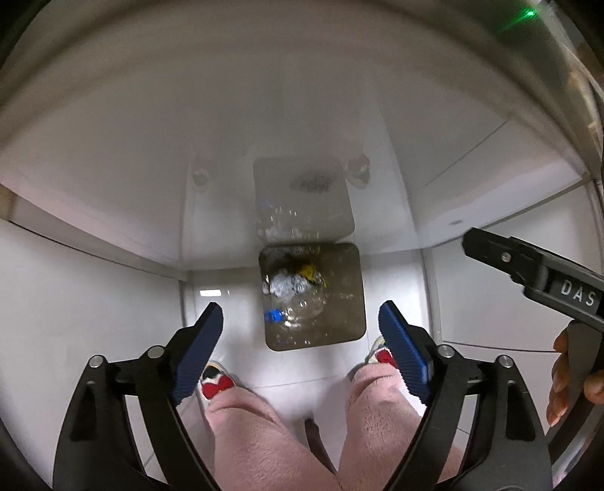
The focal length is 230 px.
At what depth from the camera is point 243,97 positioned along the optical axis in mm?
93

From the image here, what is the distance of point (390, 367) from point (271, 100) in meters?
0.80

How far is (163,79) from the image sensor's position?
0.07 meters

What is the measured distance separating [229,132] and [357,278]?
1.246ft

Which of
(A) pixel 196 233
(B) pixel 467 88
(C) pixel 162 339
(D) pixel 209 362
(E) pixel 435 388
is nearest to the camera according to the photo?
(E) pixel 435 388

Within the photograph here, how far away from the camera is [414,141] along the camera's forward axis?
14.6 centimetres

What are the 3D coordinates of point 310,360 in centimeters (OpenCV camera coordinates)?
(2.6, 40.1, 72.6)

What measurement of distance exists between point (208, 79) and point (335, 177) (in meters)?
0.14

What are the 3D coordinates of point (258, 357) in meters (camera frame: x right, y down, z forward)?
(-0.149, 0.379, 0.702)

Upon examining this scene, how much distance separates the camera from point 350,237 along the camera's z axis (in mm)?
464

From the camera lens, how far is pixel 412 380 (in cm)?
7.6

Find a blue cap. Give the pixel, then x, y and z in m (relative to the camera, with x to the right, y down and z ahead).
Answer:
(273, 315), at (-0.054, 0.136, 0.423)

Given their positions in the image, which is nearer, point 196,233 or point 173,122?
point 173,122

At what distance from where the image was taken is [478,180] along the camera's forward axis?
216 millimetres

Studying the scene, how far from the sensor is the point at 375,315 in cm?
79.7

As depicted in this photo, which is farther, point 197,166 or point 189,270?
point 189,270

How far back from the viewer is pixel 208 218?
0.26 meters

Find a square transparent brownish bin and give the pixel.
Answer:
(341, 302)

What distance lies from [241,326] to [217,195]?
0.61 metres
